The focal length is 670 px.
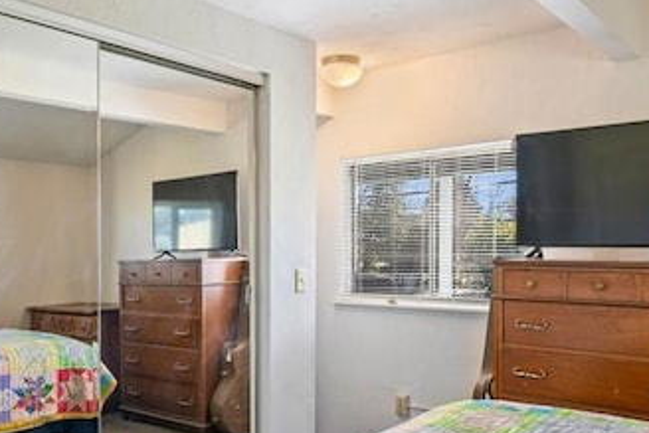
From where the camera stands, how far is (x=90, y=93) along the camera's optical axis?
2.68 m

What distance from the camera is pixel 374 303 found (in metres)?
4.15

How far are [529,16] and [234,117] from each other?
4.98 ft

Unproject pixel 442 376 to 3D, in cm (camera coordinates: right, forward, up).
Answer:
(68, 385, -93)

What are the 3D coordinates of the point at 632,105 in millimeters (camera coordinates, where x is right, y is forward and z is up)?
(1461, 3264, 519)

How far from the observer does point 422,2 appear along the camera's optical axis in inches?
124

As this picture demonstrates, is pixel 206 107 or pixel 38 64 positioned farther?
pixel 206 107

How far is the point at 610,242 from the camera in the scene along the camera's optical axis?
2.93m

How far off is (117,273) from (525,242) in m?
1.85

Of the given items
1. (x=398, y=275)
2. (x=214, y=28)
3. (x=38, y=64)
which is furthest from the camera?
(x=398, y=275)

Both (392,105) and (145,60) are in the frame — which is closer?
(145,60)

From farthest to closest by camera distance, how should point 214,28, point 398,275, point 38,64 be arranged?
point 398,275 → point 214,28 → point 38,64

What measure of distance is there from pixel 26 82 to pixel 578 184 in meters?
2.31

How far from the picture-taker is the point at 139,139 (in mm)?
2887

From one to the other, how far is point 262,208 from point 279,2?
3.13ft

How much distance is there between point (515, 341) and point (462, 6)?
5.12 ft

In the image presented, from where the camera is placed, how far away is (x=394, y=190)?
13.7ft

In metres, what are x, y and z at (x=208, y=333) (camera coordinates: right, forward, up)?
(-0.55, 3.14, -0.55)

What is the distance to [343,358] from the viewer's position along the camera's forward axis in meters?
4.30

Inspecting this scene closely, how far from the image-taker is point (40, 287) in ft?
8.33

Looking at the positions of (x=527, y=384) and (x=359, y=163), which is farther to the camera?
(x=359, y=163)

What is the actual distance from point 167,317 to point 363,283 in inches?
64.2

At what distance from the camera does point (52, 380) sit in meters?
2.58
